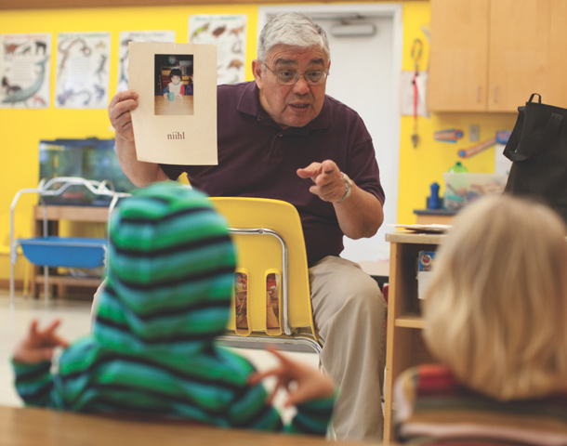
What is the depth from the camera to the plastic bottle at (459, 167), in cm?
508.2
